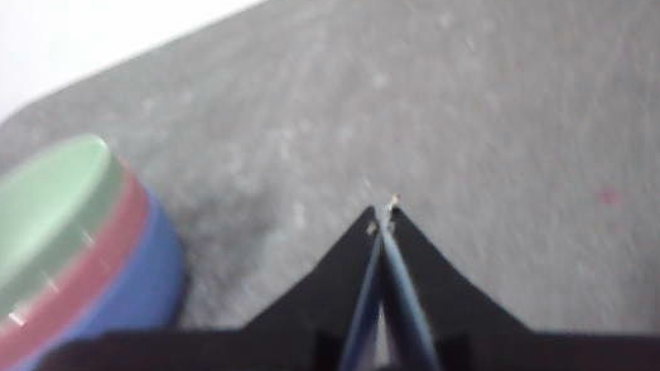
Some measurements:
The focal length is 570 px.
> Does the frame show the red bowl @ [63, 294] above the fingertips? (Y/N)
N.
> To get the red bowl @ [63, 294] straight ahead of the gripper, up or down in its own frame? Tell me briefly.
Shift down.
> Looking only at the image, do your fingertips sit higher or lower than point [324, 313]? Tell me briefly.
The fingertips are higher in the image.
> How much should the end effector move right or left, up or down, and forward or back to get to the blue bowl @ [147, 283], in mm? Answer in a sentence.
133 mm to the left, 137 mm down and 153 mm forward to get there.
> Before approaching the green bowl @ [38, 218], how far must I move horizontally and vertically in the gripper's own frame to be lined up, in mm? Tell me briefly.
It's 240 mm to the left and 143 mm down.
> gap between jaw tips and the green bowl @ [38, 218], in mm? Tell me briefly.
That's about 362 mm.
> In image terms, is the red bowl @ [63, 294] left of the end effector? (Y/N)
Y
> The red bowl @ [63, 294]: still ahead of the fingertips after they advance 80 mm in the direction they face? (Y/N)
Y
